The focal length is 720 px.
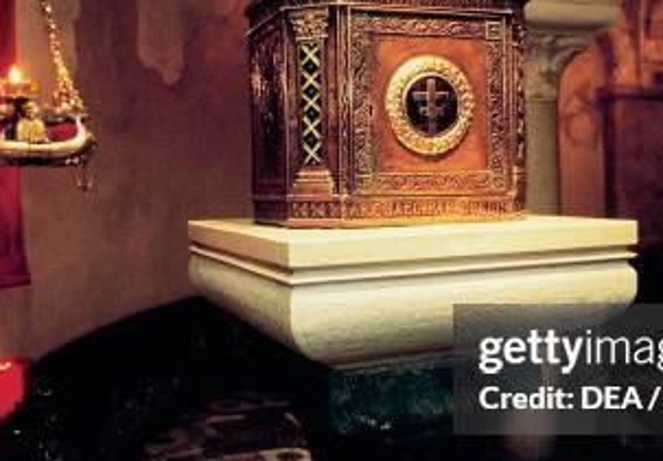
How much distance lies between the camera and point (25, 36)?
428 centimetres

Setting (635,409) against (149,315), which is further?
(149,315)

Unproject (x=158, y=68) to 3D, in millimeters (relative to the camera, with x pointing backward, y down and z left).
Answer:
(-6069, -1381, 1469)

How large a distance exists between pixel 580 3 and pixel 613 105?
7.15 metres

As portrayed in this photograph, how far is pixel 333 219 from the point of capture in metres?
1.59

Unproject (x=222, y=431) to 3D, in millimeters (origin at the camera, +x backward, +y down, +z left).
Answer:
(-5480, 1523, 829)

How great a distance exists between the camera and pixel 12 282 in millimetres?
3568

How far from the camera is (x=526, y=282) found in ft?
4.60

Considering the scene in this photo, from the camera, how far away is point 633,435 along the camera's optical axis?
15.5 ft

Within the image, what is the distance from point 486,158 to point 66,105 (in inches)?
71.3

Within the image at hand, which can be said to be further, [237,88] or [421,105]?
[237,88]

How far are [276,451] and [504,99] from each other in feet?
12.7

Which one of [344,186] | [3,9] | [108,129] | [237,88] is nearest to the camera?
[344,186]

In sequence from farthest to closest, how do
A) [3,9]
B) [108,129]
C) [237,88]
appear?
[237,88]
[108,129]
[3,9]

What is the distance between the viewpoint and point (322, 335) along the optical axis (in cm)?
123

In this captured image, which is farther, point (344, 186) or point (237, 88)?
point (237, 88)

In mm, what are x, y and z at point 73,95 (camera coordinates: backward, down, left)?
(-2800, -533, 1011)

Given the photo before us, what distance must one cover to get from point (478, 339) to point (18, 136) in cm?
197

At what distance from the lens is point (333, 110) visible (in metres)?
1.57

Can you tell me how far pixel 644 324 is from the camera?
20.5ft

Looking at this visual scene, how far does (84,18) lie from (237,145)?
2.41m

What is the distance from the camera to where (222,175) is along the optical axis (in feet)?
22.9

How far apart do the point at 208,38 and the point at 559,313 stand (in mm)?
5884
